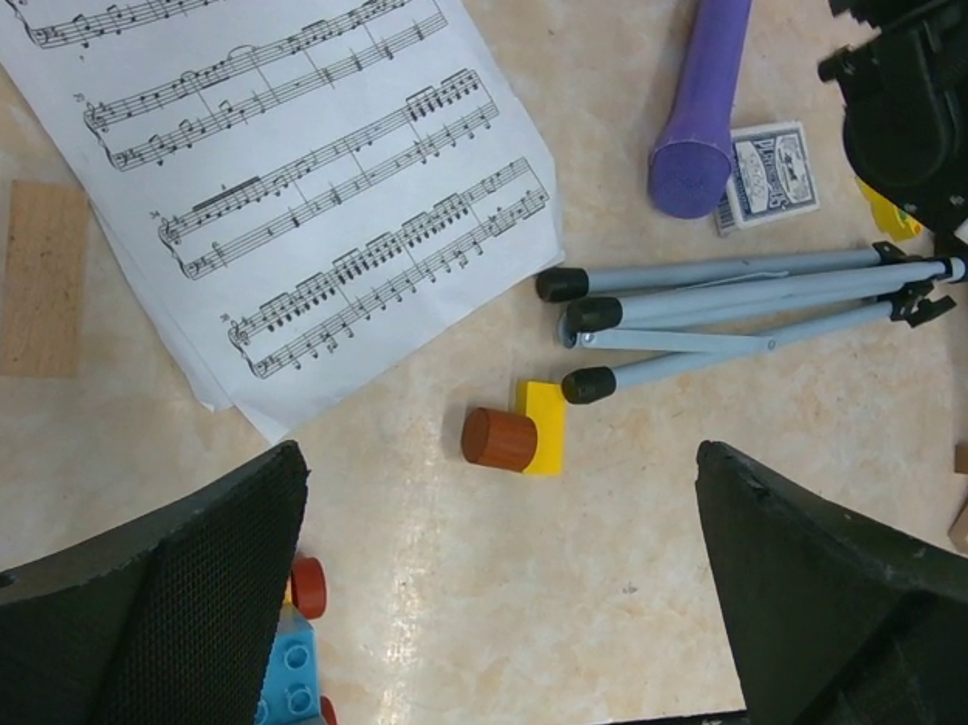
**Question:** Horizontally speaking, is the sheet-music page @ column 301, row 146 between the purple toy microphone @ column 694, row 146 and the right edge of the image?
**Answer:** no

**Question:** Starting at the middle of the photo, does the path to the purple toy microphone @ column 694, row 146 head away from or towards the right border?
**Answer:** towards

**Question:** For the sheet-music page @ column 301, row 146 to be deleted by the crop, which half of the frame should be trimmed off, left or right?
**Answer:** left

